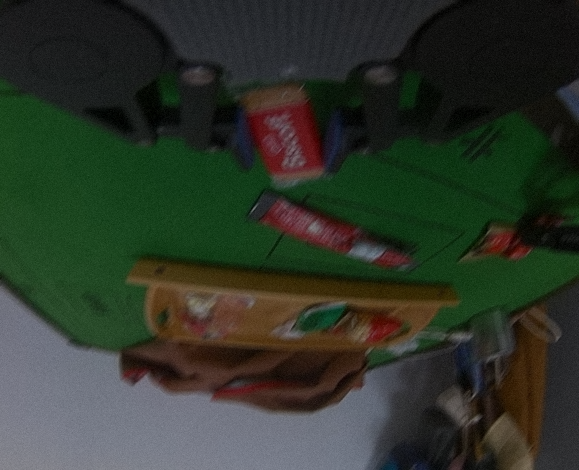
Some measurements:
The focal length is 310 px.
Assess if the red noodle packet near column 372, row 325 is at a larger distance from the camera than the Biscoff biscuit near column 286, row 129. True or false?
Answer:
true
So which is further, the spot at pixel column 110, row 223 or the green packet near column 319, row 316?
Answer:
the green packet near column 319, row 316
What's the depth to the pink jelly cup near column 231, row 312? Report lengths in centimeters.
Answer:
33.6 centimetres
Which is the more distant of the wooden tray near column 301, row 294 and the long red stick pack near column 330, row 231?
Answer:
the wooden tray
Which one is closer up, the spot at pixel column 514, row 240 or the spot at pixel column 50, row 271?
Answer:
the spot at pixel column 514, row 240
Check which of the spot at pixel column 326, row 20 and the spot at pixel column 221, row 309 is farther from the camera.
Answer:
the spot at pixel column 221, row 309
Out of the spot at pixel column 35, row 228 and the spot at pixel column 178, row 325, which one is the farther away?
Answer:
the spot at pixel column 178, row 325
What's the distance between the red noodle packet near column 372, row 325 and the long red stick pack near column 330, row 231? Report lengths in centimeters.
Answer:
20.7 centimetres
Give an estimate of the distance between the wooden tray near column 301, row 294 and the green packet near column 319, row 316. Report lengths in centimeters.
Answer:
7.7 centimetres
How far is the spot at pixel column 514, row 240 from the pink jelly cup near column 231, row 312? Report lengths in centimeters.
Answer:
30.5 centimetres
